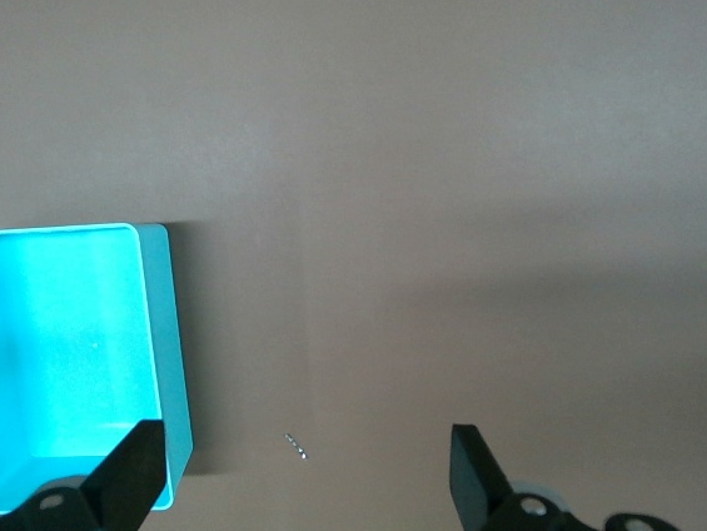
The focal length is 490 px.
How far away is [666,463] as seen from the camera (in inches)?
24.95

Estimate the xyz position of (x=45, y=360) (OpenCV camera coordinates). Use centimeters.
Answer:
(-39.9, 12.2, 61.1)

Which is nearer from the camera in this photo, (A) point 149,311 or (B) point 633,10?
(A) point 149,311

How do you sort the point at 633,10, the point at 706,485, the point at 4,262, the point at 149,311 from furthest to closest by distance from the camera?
the point at 706,485, the point at 4,262, the point at 633,10, the point at 149,311

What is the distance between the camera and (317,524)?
651 millimetres

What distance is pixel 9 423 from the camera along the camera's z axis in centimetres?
60.1

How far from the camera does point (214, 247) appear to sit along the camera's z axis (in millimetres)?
585

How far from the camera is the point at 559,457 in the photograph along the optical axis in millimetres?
633

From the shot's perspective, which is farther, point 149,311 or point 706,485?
point 706,485

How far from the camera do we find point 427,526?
0.651 metres

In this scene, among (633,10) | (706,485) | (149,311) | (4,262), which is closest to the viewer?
(149,311)

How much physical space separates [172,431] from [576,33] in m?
0.641

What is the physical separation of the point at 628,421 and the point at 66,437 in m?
0.735

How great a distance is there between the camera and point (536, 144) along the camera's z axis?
0.564 m

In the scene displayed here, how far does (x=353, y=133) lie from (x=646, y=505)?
613 millimetres

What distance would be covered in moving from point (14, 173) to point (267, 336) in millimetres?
363

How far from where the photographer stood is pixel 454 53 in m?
0.546

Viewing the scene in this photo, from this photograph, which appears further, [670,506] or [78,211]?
[670,506]

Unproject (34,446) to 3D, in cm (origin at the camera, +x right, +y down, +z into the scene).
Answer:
(-42.8, 24.3, 63.1)

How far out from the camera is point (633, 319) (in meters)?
0.600

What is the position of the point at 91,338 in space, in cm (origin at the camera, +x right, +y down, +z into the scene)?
(-33.4, 9.4, 60.6)

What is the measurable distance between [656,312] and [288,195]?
0.469 meters

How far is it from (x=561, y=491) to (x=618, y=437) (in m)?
0.103
